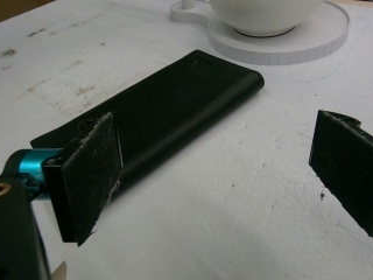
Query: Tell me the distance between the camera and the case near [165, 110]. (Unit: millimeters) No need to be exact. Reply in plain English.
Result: That's 216 mm.
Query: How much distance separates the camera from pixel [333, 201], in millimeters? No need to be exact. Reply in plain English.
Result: 153 mm.
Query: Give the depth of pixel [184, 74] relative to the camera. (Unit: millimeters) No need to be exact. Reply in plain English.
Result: About 249 mm from the camera.
